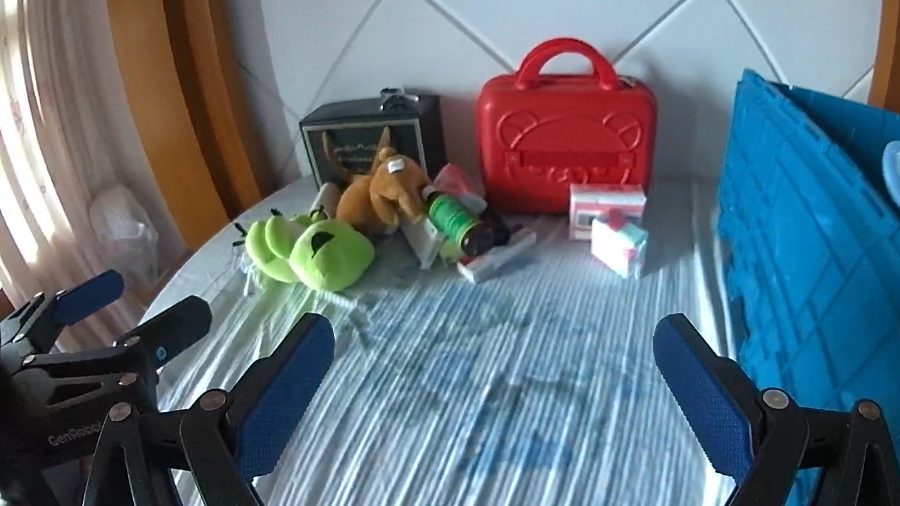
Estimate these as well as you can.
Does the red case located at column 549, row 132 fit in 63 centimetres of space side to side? Yep
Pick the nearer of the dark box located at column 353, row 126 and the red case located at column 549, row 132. The red case
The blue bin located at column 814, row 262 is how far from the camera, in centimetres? 20.4 centimetres
